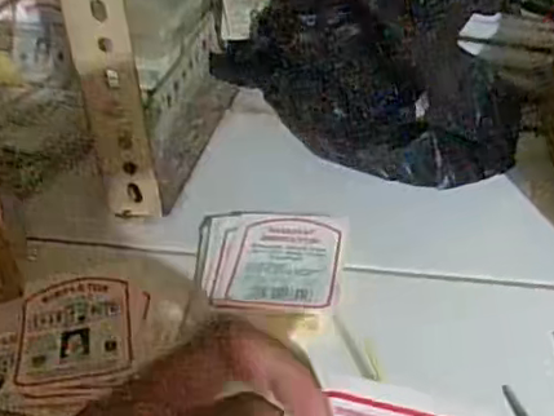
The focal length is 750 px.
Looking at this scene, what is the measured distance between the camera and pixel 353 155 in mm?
489

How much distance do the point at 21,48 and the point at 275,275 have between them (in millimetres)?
338

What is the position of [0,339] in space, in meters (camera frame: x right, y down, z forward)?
(-0.138, 0.066, 0.381)

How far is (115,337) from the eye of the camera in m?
0.380

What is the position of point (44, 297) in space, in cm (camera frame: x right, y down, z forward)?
(-12.3, 4.8, 40.2)

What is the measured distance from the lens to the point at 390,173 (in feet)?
1.570

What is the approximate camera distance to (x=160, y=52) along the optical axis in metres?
0.551

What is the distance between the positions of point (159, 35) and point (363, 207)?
0.210m

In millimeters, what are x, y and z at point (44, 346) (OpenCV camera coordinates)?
(-115, 69, 375)

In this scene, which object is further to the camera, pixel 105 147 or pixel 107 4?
pixel 105 147

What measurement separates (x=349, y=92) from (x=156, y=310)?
19.8 centimetres

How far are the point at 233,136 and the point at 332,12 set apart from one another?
12.5cm

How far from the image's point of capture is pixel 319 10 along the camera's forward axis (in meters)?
0.518

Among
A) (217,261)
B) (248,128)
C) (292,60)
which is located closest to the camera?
(217,261)

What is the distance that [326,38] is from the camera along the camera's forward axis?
511mm

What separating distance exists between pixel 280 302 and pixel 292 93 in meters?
0.186

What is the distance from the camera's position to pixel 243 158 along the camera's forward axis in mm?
583

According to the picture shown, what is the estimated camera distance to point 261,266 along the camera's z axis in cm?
40.3

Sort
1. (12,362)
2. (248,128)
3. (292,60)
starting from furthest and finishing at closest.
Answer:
(248,128) > (292,60) > (12,362)

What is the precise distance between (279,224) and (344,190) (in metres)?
0.189

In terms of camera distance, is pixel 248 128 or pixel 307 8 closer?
pixel 307 8

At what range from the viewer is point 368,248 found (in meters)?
0.611
